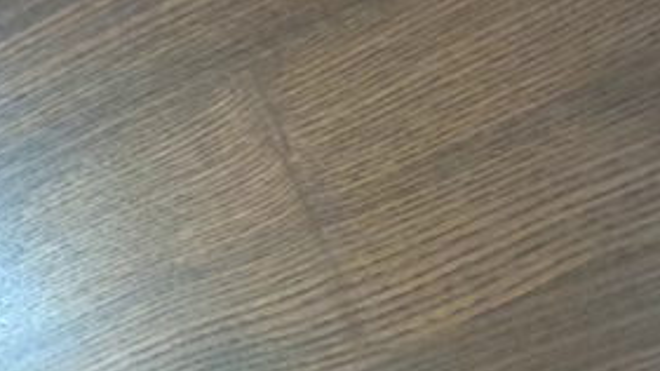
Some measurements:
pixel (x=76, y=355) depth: 0.258 m
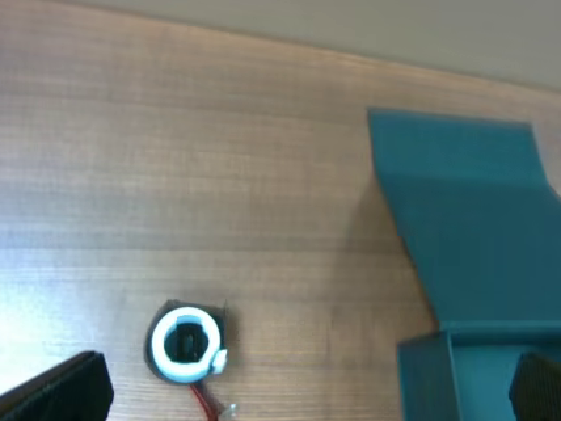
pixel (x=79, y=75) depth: 0.411 m
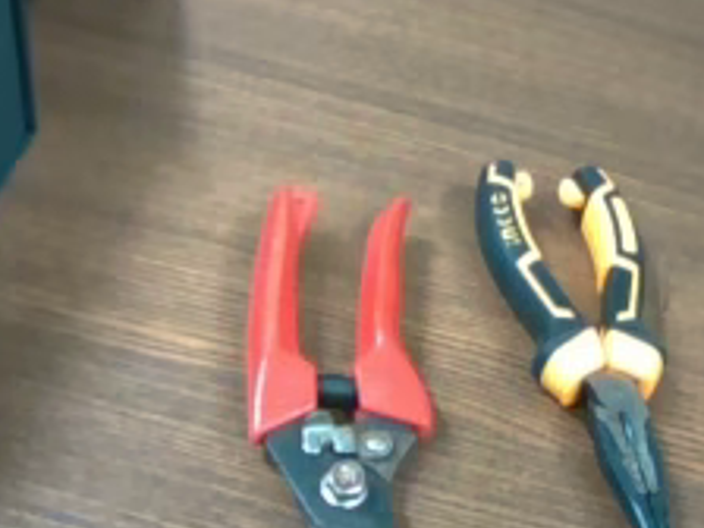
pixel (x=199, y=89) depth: 0.406 m
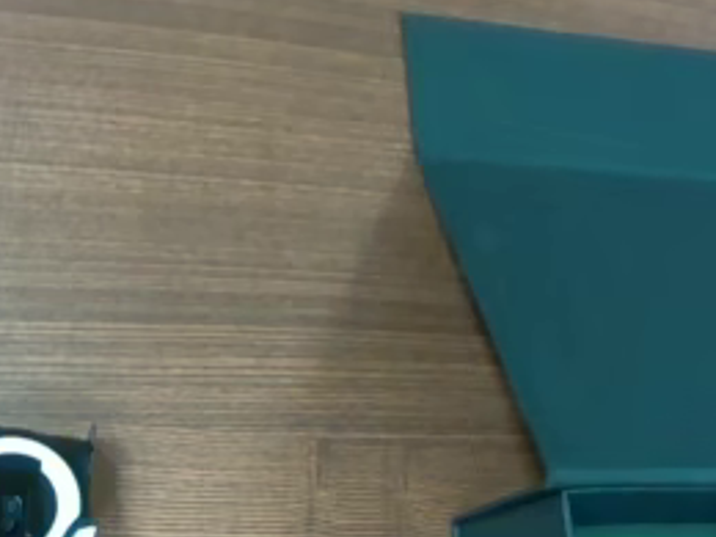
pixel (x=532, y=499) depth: 0.298 m
